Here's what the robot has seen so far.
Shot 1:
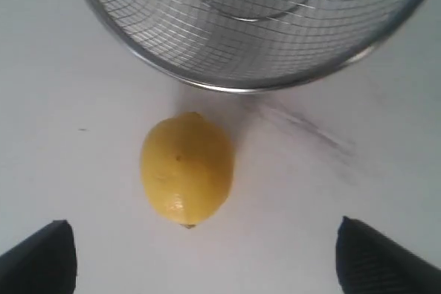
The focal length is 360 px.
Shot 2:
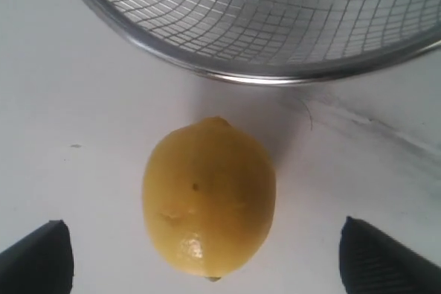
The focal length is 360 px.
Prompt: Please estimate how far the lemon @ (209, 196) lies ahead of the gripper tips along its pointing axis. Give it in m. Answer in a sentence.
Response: The fingertips would draw level with the lemon @ (209, 196) after a forward move of 0.018m.

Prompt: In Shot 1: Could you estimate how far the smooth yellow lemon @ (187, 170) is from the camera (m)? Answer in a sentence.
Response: Seen from the camera, the smooth yellow lemon @ (187, 170) lies at a depth of 0.198m.

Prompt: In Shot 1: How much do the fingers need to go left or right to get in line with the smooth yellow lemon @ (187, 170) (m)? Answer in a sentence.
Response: The TCP must translate sideways to align with the smooth yellow lemon @ (187, 170), by 0.010m to the left.

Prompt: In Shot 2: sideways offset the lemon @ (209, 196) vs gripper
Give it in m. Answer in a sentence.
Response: In the left-right direction, the lemon @ (209, 196) is displaced from the claw by 0.001m to the right.

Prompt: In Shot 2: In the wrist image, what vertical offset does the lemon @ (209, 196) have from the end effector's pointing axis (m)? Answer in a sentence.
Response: The gripper's vertical error to the lemon @ (209, 196), expressed in its own frame, is 0.008m up.

